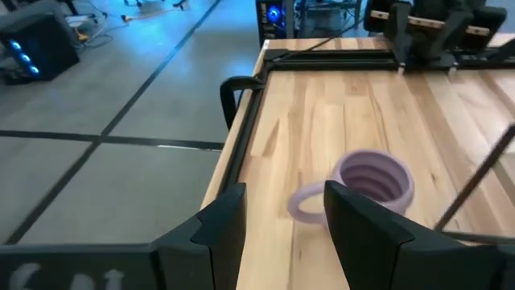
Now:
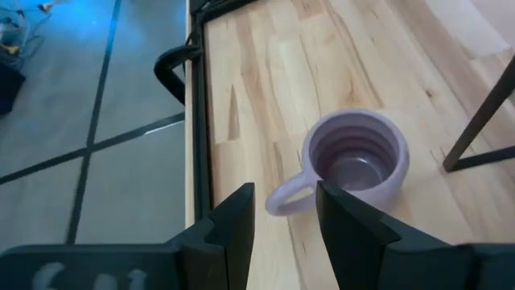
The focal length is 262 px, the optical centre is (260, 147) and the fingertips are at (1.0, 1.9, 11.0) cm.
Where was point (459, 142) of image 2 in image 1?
[448, 211]
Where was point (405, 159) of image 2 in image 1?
[410, 196]
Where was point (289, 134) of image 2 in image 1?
[313, 169]
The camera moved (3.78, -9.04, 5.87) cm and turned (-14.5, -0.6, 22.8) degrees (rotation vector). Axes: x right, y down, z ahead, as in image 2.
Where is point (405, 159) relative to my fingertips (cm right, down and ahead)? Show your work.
In image 1: (410, 196)
Lens distortion: small
Without the rotation = (410, 196) rotated by (14.5, 0.6, -22.8) degrees = (410, 67)
Parallax in y = 67 - 159 = -92 px
Pixels from centre = 67 - 147 = -80 px
Depth = (focal length * move down - pixels from centre * move ahead) / parallax = (262 * (-9.04) - (-80) * 5.87) / (-92) = (-2368.48 - (-469.6)) / (-92) = -1898.88 / (-92) = 20.6 cm
Right of the camera ≈ 11.5 cm
Down from the camera ≈ 0.9 cm
From the fingertips = (right, down, depth) - fingertips = (11.5, 0.9, 20.6) - (1.0, 1.9, 11.0) = (10.5, -1.0, 9.6) cm
Would closing now pinch that exact spot? no
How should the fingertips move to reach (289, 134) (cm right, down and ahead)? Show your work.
In image 1: (313, 169)
Lens distortion: small
Without the rotation = (313, 169) rotated by (14.5, 0.6, -22.8) degrees = (308, 80)
Parallax in y = 80 - 134 = -54 px
Pixels from centre = 80 - 147 = -67 px
Depth = (focal length * move down - pixels from centre * move ahead) / parallax = (262 * (-9.04) - (-67) * 5.87) / (-54) = (-2368.48 - (-393.29)) / (-54) = -1975.19 / (-54) = 36.6 cm
Right of the camera = (x - centre x) * depth / focal length = (289 - 260) * 36.6 / 262 = 4.1 cm
Down from the camera = (y - centre y) * depth / focal length = (134 - 147) * 36.6 / 262 = -1.8 cm
From the fingertips = (right, down, depth) - fingertips = (4.1, -1.8, 36.6) - (1.0, 1.9, 11.0) = (3.1, -3.7, 25.6) cm
Would closing now pinch that exact spot? no
